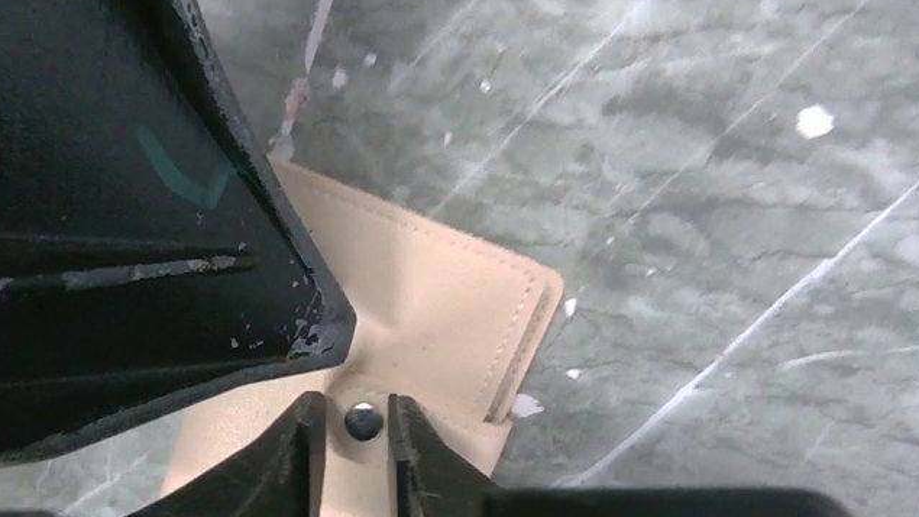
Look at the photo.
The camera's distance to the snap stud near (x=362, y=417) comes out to sixteen centimetres.
